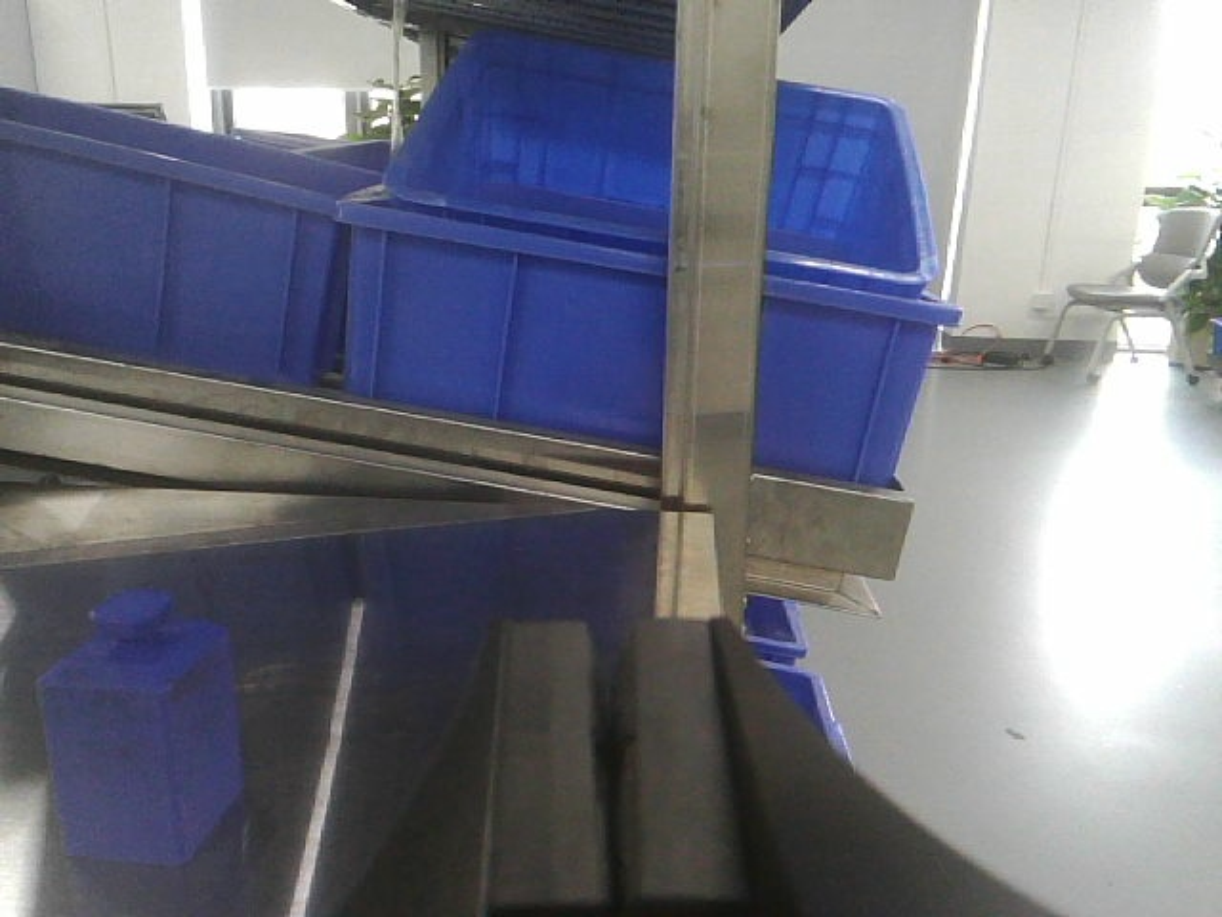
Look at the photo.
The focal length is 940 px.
The overall length of the blue block near (142, 705) works out to 0.09 meters.
